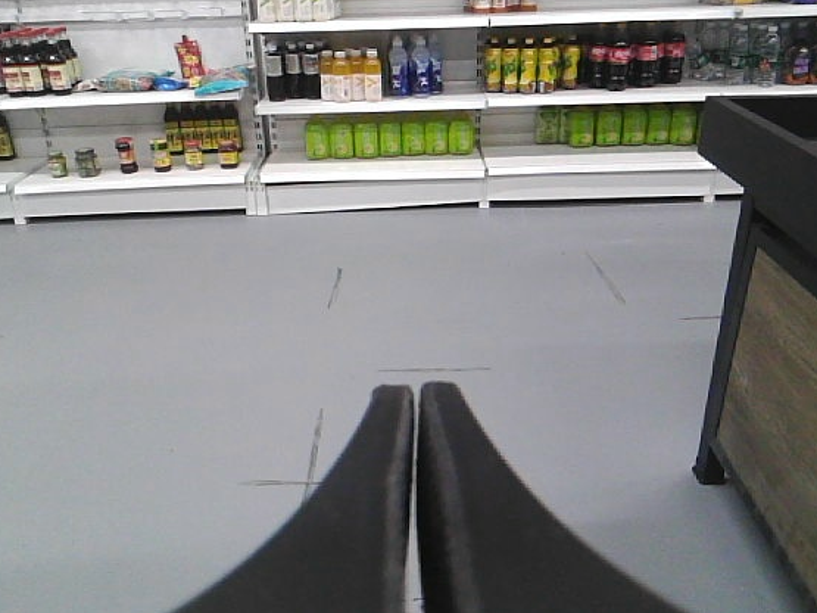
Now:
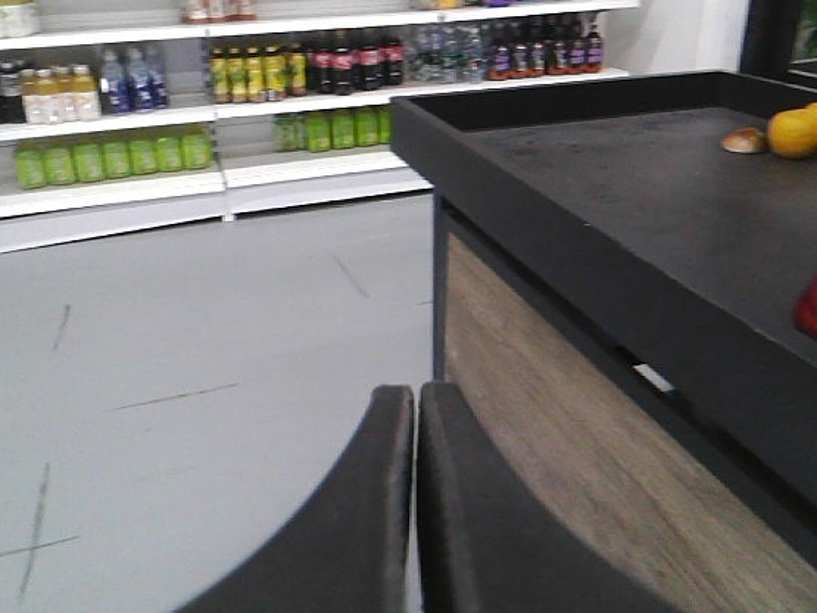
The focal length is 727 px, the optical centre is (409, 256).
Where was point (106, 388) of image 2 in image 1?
[371, 351]
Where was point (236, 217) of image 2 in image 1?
[491, 204]
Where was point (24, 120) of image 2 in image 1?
[318, 96]
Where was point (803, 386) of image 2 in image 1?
out of view
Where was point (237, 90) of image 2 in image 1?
[509, 80]
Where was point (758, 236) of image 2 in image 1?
out of view
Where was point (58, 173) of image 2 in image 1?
[339, 147]
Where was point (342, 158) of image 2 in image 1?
[603, 155]
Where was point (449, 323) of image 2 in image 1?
[741, 346]
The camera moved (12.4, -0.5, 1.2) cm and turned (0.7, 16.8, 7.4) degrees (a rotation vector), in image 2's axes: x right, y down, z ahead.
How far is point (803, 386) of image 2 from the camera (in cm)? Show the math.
In image 1: out of view, so can't triangulate
Estimated depth ≈ 50.1 cm
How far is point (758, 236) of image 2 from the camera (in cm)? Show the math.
In image 1: out of view, so can't triangulate
Estimated depth ≈ 87.0 cm
